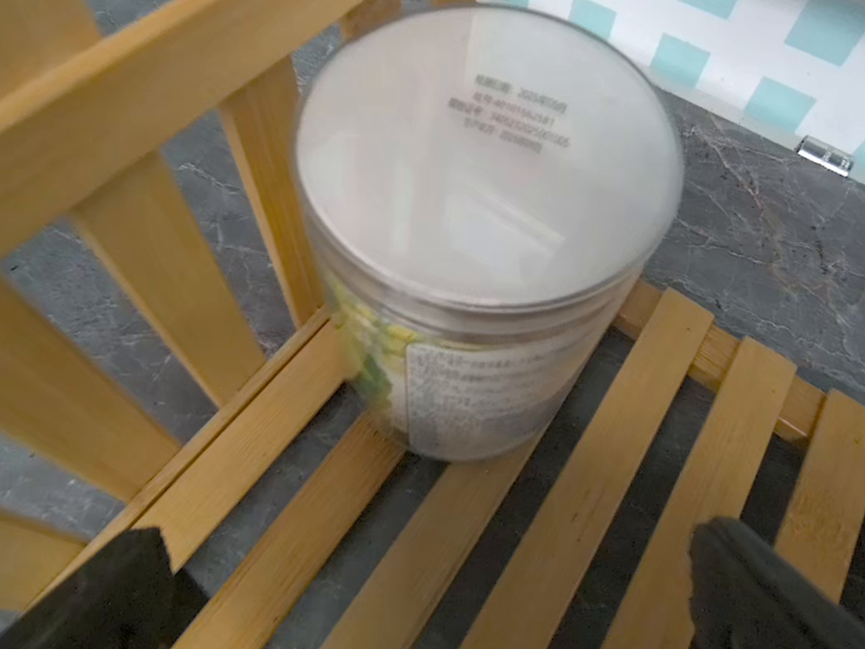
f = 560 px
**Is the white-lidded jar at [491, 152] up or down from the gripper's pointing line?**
Up

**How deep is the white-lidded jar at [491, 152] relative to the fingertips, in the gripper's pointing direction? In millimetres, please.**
About 56 millimetres

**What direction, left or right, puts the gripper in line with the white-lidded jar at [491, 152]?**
Right

